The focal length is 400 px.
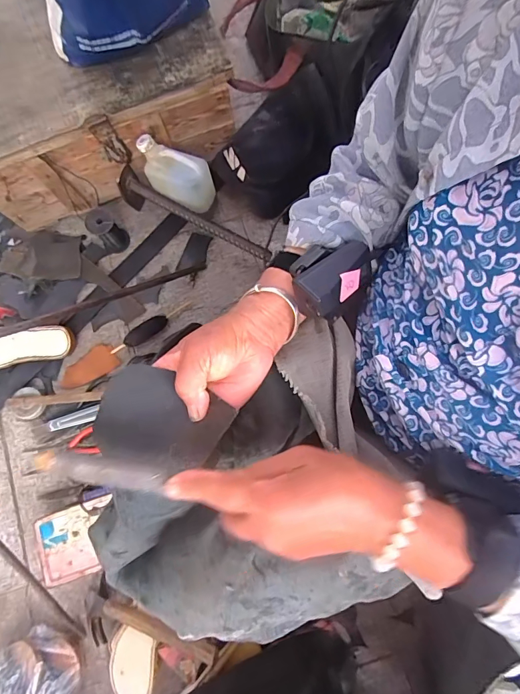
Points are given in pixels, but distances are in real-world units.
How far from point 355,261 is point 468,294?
0.086 metres

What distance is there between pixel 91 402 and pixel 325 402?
1.866ft

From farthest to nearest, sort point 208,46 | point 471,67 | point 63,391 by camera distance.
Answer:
point 63,391 → point 208,46 → point 471,67

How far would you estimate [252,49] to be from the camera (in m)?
0.845

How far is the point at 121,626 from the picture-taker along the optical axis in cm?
66.5

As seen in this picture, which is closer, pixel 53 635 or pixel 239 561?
pixel 239 561

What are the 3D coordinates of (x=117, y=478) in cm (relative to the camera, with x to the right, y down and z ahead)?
(-9.9, 9.1, 27.7)

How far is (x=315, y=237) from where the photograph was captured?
329mm

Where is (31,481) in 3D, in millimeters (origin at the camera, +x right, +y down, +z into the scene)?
(-430, 252, 749)

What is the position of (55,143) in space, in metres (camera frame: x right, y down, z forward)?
(-0.330, -0.329, 0.645)

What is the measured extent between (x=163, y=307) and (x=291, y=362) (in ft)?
1.696

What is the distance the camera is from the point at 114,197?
32.24 inches

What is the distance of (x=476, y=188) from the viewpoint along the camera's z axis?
234 millimetres

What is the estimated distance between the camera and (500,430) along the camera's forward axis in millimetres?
275

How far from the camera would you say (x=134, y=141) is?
70.0cm

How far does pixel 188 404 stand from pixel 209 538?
0.436 feet

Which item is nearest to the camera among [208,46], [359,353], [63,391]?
[359,353]

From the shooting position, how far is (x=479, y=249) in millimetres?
231

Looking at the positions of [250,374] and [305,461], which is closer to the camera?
[305,461]

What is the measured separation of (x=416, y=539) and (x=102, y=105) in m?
0.723

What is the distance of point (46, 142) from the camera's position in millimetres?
636

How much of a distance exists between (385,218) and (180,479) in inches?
10.07

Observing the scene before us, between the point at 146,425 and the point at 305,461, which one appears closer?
the point at 305,461
